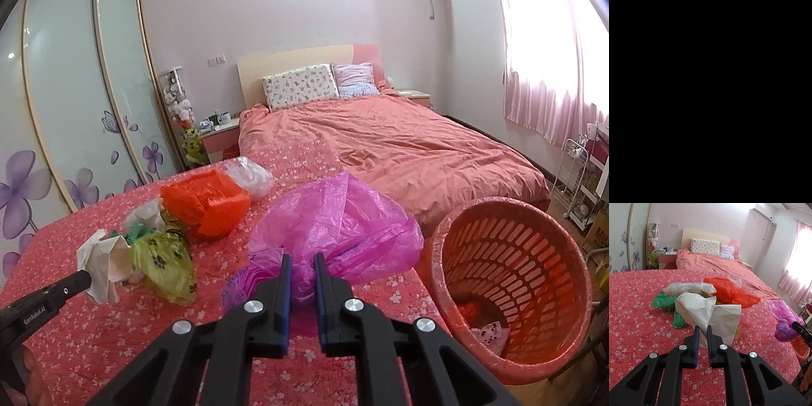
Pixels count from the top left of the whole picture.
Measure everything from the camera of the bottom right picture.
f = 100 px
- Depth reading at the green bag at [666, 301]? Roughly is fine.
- ~216 mm.
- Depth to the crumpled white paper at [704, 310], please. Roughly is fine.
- ~123 mm.
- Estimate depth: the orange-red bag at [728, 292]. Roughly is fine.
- ~270 mm.
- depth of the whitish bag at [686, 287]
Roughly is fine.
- ~234 mm.
